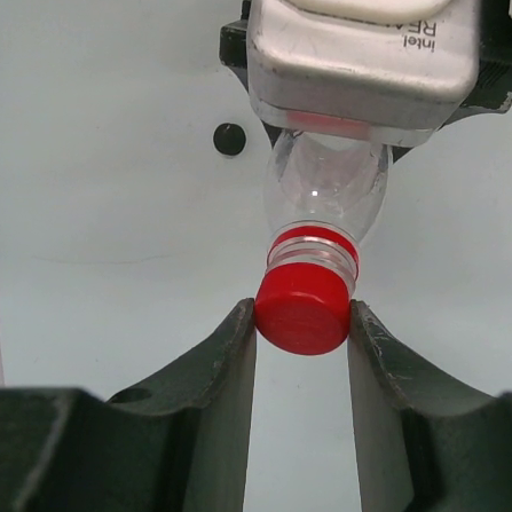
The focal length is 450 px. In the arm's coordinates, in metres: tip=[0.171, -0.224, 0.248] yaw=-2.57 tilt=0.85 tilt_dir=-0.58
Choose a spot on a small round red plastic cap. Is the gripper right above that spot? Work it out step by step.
Small round red plastic cap: at (301, 301)
Spot straight below the gripper: (304, 307)
Offset right in the picture ≈ 0.007 m
Offset up in the picture ≈ 0.005 m
Picture right, in the arm's axes = (cos(yaw), sin(yaw)) = (cos(-2.57), sin(-2.57)) = (-0.841, -0.541)
Picture up, in the arm's axes = (-sin(yaw), cos(yaw)) = (0.541, -0.841)
Move = offset right * picture right + offset up * picture up = 0.007 * (-0.841, -0.541) + 0.005 * (0.541, -0.841) = (-0.003, -0.008) m
Goal = tip + move = (0.171, -0.224) + (-0.003, -0.008) = (0.168, -0.232) m
Length of the move = sqrt((-0.003)^2 + (-0.008)^2) = 0.009 m
Lined up (within 0.02 m)? 0.009 < 0.02, so yes
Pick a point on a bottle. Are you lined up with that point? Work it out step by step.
Bottle: at (324, 181)
Spot straight below the gripper: (304, 307)
Offset right in the picture ≈ -0.004 m
Offset up in the picture ≈ 0.042 m
Picture right, in the arm's axes = (cos(yaw), sin(yaw)) = (cos(-2.57), sin(-2.57)) = (-0.841, -0.541)
Picture up, in the arm's axes = (-sin(yaw), cos(yaw)) = (0.541, -0.841)
Move = offset right * picture right + offset up * picture up = -0.004 * (-0.841, -0.541) + 0.042 * (0.541, -0.841) = (0.026, -0.033) m
Goal = tip + move = (0.171, -0.224) + (0.026, -0.033) = (0.197, -0.257) m
Length of the move = sqrt(0.026^2 + (-0.033)^2) = 0.042 m
Lined up (within 0.02 m)? 0.042 >= 0.02, so no
